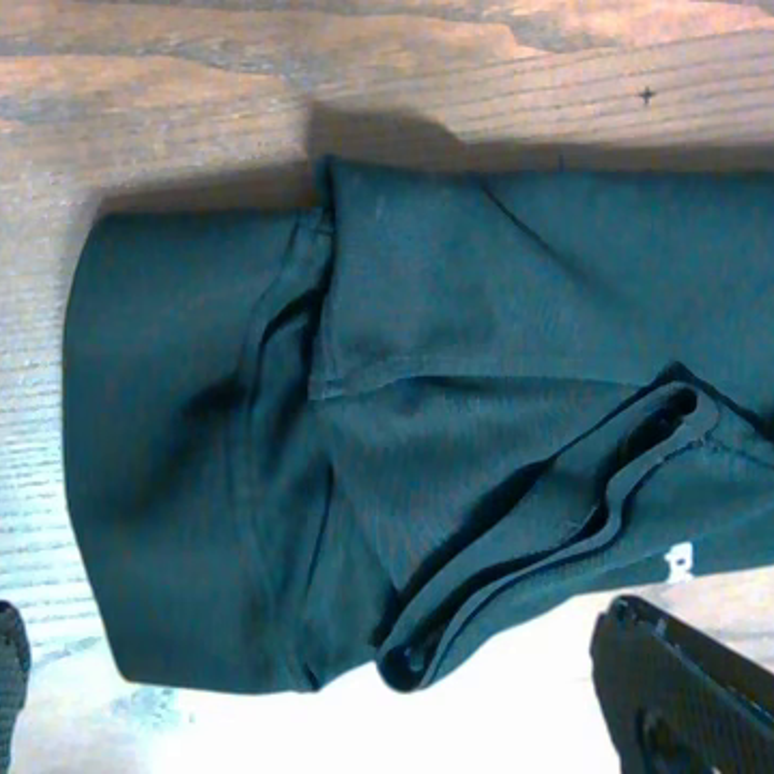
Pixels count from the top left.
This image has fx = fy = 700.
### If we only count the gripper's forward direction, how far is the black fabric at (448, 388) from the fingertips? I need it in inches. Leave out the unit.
6.0

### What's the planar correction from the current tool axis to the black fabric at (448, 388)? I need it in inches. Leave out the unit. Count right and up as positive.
(1.9, -1.5)

